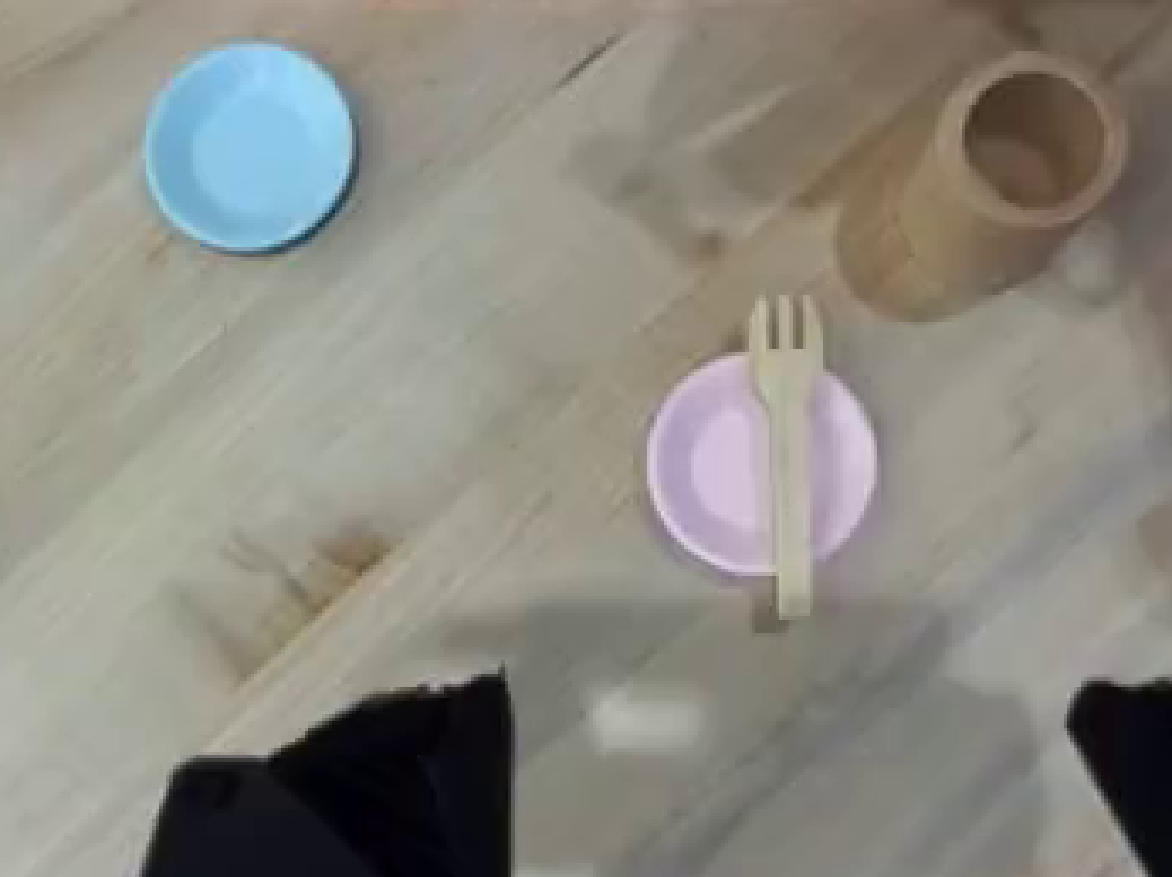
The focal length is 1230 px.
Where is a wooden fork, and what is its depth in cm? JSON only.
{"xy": [784, 452], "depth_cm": 43.3}
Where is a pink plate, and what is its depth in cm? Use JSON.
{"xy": [713, 479], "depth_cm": 44.0}
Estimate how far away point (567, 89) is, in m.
0.460
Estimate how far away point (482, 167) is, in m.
0.460
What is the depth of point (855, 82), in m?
0.452
